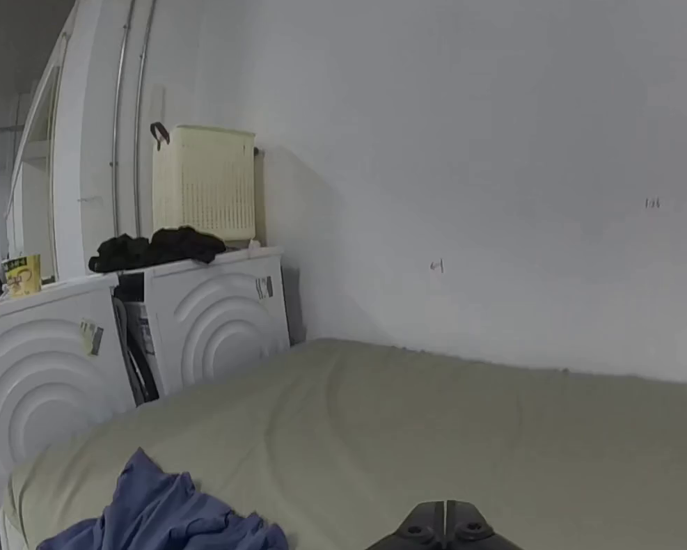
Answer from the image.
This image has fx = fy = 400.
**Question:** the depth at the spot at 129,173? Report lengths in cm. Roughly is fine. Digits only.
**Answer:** 174

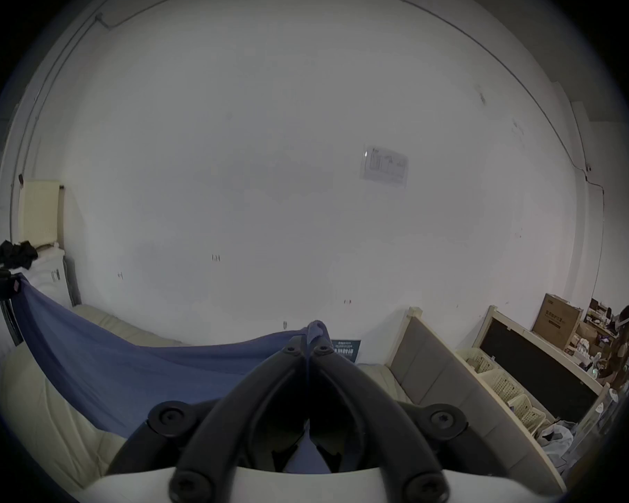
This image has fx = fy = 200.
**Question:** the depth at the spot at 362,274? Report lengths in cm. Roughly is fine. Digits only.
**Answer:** 86

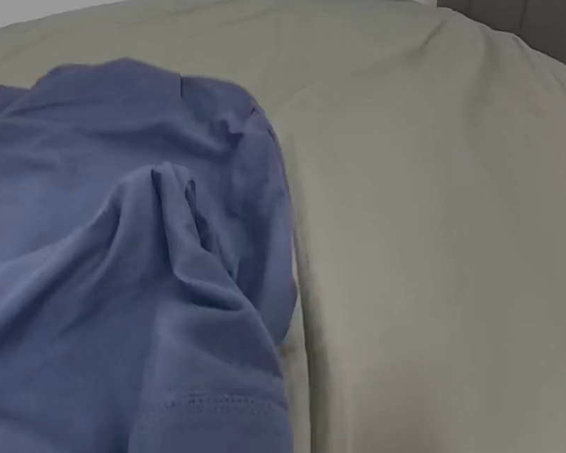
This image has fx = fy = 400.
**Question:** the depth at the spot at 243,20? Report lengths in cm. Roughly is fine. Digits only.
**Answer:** 44

